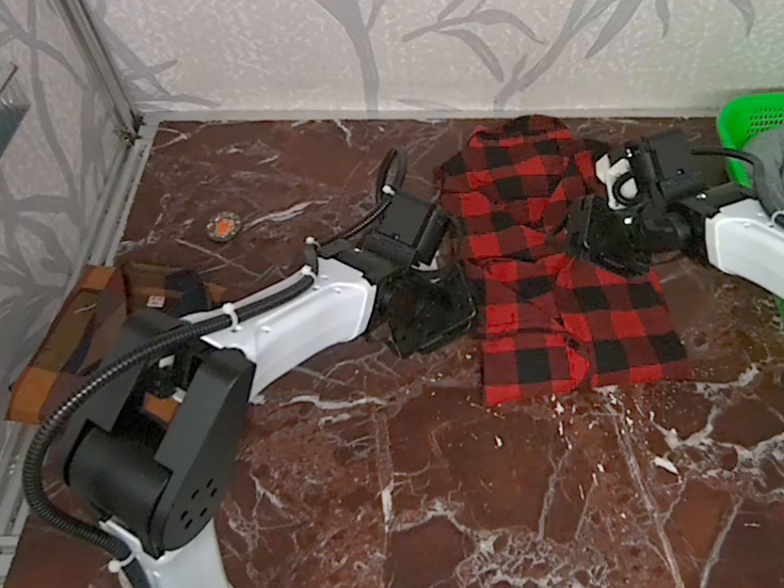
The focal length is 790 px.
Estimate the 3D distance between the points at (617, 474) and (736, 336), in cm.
24.7
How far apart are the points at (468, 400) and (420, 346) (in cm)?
13.8
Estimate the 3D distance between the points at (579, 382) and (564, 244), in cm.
16.6
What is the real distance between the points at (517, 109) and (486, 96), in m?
0.056
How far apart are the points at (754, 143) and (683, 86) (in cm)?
16.5
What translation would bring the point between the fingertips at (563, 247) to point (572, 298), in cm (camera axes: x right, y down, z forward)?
1.1, 6.4, 0.2
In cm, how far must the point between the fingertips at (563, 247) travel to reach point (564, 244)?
7.9
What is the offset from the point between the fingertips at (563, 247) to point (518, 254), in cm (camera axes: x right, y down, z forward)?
-5.2, 1.5, 6.0
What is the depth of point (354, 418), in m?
0.933
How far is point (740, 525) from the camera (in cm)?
85.4
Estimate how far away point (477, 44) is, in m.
1.194
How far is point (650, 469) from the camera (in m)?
0.895
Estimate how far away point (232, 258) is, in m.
1.084
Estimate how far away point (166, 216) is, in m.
1.131
